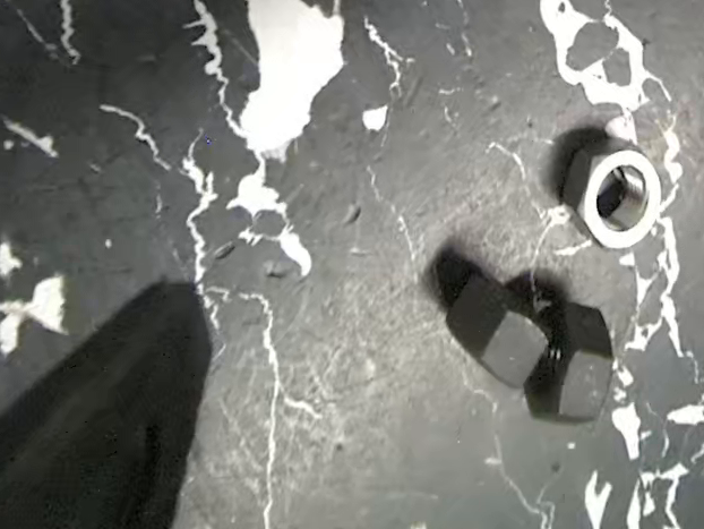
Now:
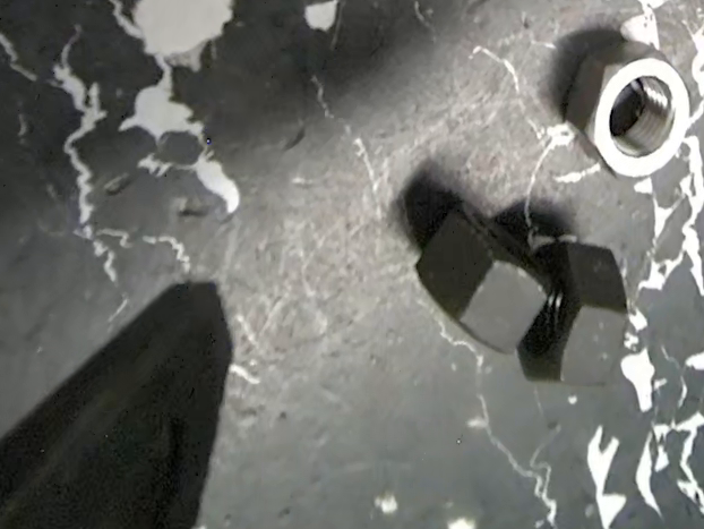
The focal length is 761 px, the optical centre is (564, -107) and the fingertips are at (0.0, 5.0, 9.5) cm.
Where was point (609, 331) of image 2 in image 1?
[598, 373]
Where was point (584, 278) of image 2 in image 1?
[578, 329]
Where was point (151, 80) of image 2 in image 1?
[250, 170]
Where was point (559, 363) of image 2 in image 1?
[558, 398]
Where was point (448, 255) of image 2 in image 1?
[469, 310]
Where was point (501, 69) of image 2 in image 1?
[511, 161]
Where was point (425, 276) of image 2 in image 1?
[451, 331]
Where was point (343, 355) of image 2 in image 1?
[387, 397]
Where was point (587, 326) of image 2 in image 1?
[581, 368]
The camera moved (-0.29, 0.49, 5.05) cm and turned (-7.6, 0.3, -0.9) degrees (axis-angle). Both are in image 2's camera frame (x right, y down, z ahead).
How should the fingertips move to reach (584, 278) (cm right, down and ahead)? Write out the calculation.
Match in image 1: (578, 329)
Lens distortion: small, but non-square pixels can throw off triangulation
Depth by eye ≈ 14.7 cm
Right of the camera ≈ 0.4 cm
Down from the camera ≈ 7.0 cm
Offset = (right, down, depth) - fingertips = (0.4, 7.0, 14.7) - (0.0, 5.0, 9.5) = (0.4, 2.0, 5.2) cm
Would closing now pinch that exact spot? no
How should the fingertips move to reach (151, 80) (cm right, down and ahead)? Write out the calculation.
Match in image 1: (250, 170)
Lens distortion: small
With the camera's turn undone = (250, 170) rotated by (7.6, -0.3, 0.9) degrees = (254, 56)
Disparity in x = 254 - 151 = 103 px
Pixels from centre = 254 - 564 = -310 px
Depth = (focal length * move right - pixels from centre * move ahead) / disparity = (761 * (-0.29) - (-310) * 5.05) / 103 = (-220.69 - (-1565.5)) / 103 = 1344.81 / 103 = 13.1 cm
Right of the camera ≈ -7.1 cm
Down from the camera ≈ 3.0 cm
Offset = (right, down, depth) - fingertips = (-7.1, 3.0, 13.1) - (0.0, 5.0, 9.5) = (-7.1, -2.0, 3.6) cm
Would closing now pinch that exact spot? no
